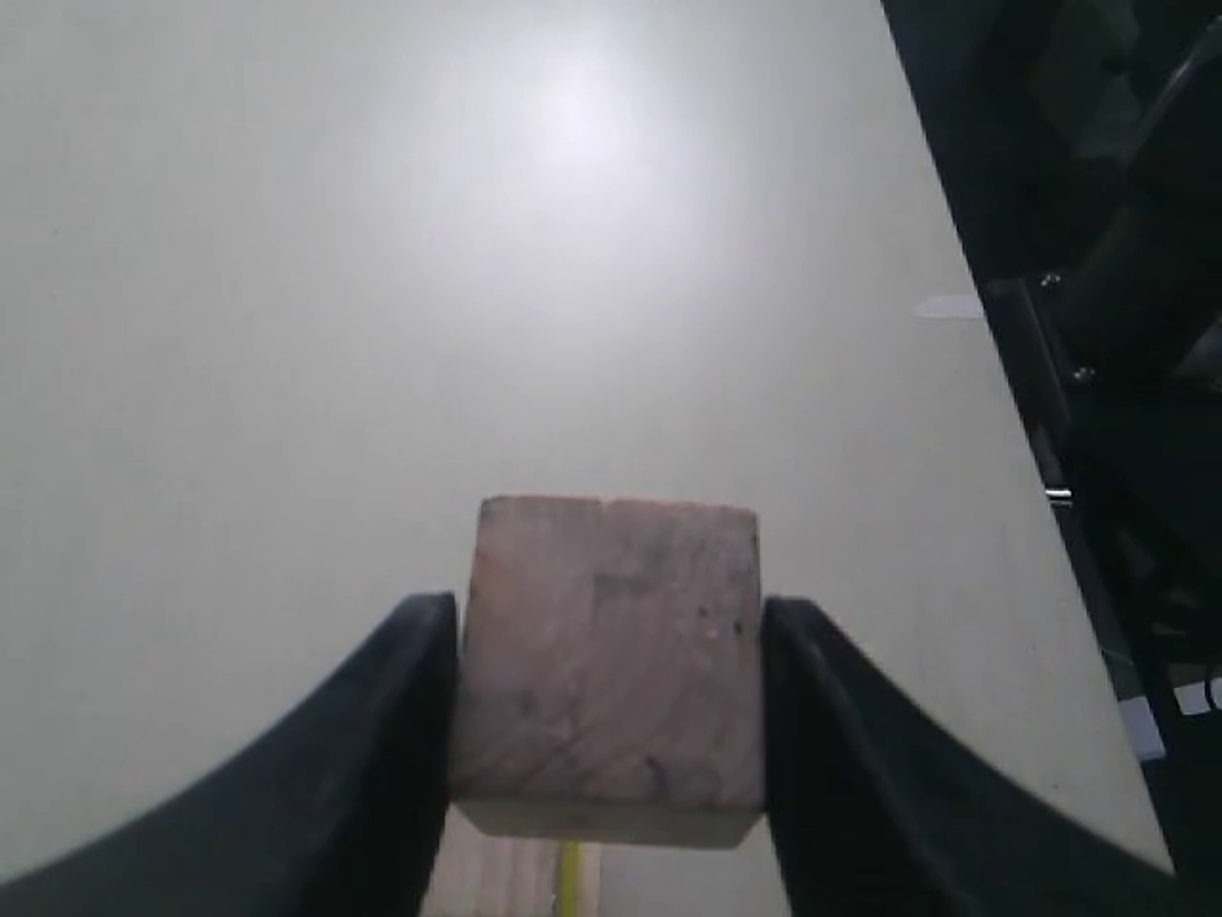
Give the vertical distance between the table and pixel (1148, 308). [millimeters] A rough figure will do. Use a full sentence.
Relative to the table, the height of pixel (1148, 308) is 84 millimeters.
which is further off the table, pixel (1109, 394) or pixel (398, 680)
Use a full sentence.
The one that's higher is pixel (398, 680).
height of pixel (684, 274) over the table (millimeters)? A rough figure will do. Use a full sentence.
Pixel (684, 274) is 0 millimeters above the table.
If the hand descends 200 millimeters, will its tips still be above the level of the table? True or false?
True.
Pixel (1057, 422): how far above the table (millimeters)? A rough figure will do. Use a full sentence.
Pixel (1057, 422) is 18 millimeters above the table.
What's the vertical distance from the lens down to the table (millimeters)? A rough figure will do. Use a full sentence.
The camera is 388 millimeters above the table.
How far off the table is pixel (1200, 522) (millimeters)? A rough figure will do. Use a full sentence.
Relative to the table, the height of pixel (1200, 522) is 20 millimeters.
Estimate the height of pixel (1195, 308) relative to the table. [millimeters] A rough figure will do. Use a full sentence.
Relative to the table, the height of pixel (1195, 308) is 93 millimeters.
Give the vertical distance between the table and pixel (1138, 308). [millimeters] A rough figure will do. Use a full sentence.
Pixel (1138, 308) is 82 millimeters above the table.
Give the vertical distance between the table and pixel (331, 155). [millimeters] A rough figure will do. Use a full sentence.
Pixel (331, 155) is 0 millimeters above the table.
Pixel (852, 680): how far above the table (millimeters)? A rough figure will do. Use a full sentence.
Measured up from the table, pixel (852, 680) is at 295 millimeters.
